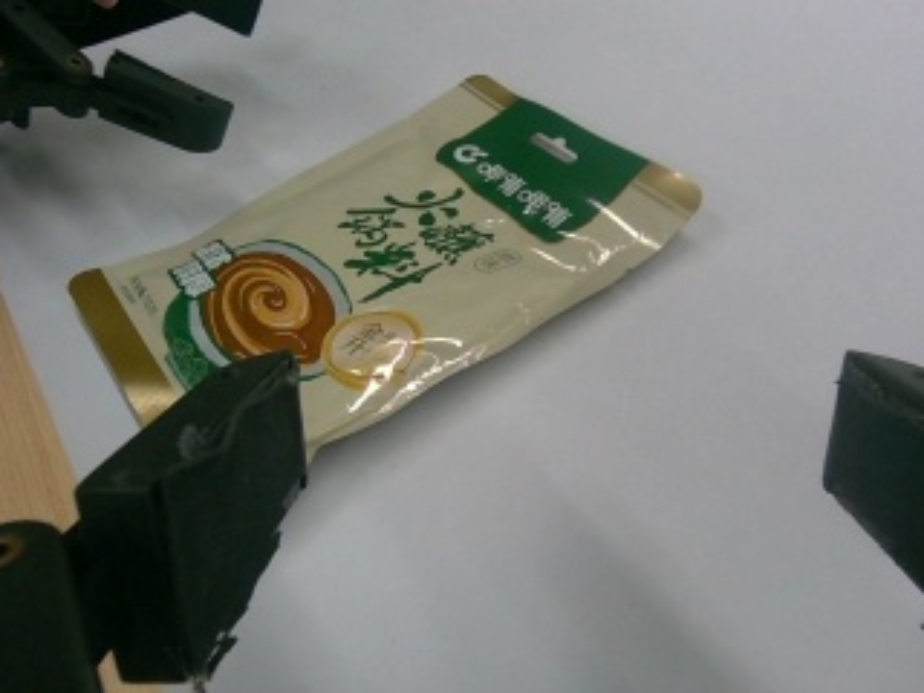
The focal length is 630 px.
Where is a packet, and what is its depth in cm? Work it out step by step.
Location: (414, 252)
Edge pixels: (127, 398), (622, 149)
Apparent size = sqrt((622 - 127)^2 + (398 - 149)^2) = 554 px
True size ≈ 18.5 cm
Depth = focal length * true size / apparent size = 630 * 18.5 / 554 = 21.0 cm
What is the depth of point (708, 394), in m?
0.18
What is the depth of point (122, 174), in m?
0.26
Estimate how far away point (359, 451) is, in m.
0.18
